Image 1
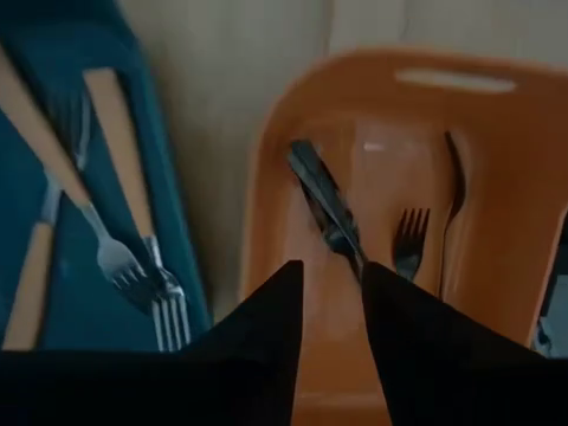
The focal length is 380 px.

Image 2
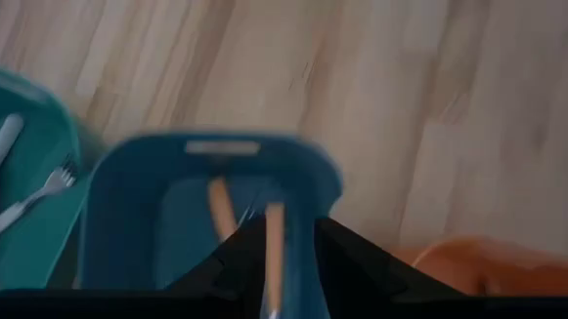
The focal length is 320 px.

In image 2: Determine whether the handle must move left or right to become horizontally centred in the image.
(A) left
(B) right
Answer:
(B) right
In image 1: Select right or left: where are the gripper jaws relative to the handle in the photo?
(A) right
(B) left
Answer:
(A) right
